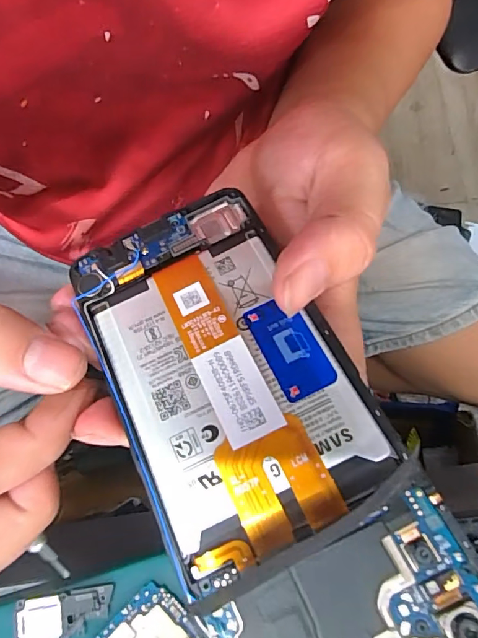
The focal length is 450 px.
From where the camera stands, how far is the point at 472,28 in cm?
40.0

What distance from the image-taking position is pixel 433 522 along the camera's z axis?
12.4cm

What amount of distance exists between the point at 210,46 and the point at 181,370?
0.551 ft

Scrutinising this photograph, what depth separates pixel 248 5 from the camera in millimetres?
206

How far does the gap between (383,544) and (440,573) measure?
0.046ft

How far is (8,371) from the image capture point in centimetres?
12.8

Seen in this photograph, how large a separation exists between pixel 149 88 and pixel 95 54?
3.5 cm

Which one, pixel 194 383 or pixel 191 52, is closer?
pixel 194 383

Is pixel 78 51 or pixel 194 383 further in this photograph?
pixel 78 51

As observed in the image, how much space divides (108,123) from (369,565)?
10.01 inches

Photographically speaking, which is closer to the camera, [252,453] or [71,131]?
[252,453]

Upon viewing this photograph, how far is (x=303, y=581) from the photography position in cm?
11.9

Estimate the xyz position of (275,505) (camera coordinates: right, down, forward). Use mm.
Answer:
(9, 52, 126)

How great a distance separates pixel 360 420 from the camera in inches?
5.27

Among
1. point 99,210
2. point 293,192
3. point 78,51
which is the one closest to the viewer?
point 293,192

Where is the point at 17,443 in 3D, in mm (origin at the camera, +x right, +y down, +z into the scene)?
(-68, 38, 130)

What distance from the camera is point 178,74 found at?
0.770 ft

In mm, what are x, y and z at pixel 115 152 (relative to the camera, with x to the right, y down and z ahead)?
(-80, -107, 279)

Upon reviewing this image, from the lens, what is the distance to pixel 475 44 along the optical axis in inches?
15.79

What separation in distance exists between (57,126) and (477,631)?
283mm

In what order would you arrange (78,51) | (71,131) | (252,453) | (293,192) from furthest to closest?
1. (71,131)
2. (78,51)
3. (293,192)
4. (252,453)

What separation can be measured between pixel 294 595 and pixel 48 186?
10.84 inches

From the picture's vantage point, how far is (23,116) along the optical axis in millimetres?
236
